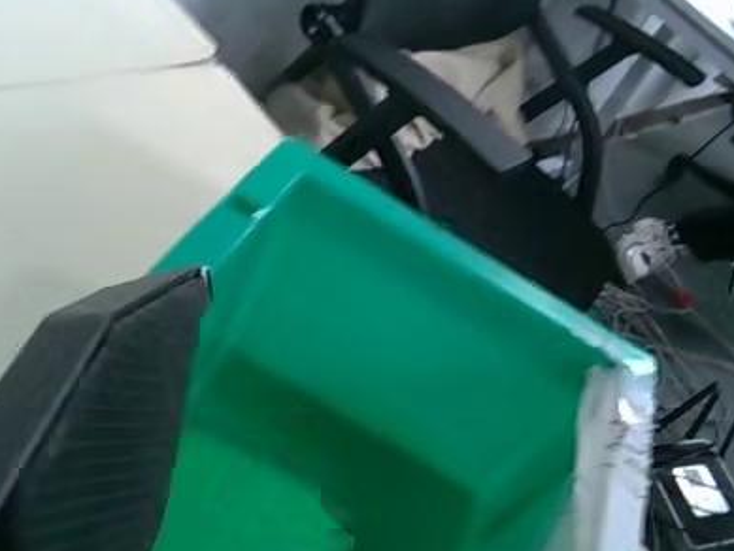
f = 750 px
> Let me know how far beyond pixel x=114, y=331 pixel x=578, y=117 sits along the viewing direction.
Something like 1.022 metres.
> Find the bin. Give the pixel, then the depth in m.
x=461, y=276, 0.250 metres
